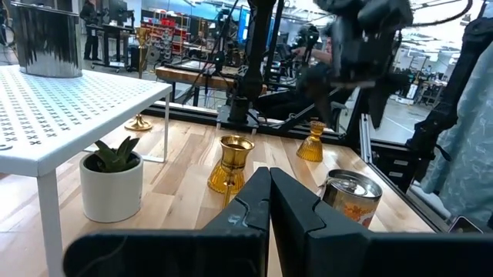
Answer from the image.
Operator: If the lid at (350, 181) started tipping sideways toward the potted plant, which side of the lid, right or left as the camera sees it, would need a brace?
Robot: left
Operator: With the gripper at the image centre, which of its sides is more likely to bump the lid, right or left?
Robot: right
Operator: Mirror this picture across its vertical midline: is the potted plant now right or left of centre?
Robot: right
